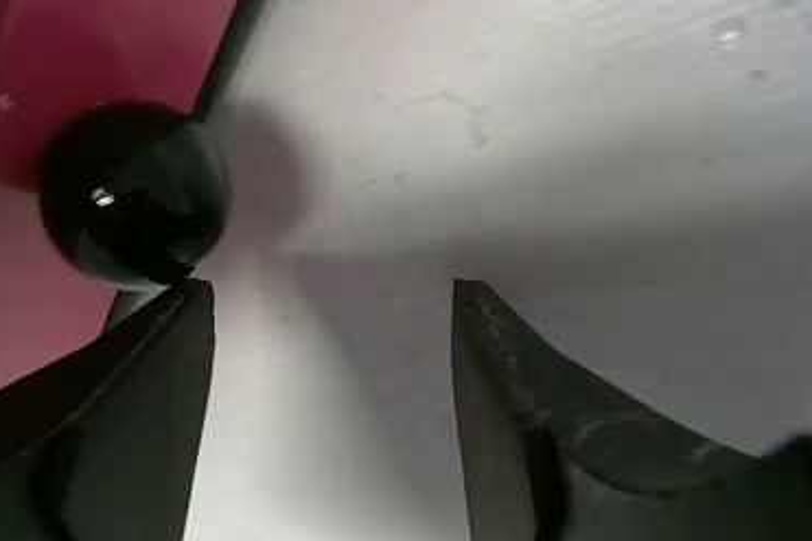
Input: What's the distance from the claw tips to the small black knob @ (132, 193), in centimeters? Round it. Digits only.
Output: 4
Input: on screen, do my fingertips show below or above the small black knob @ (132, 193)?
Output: below
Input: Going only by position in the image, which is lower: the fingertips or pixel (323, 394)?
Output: pixel (323, 394)
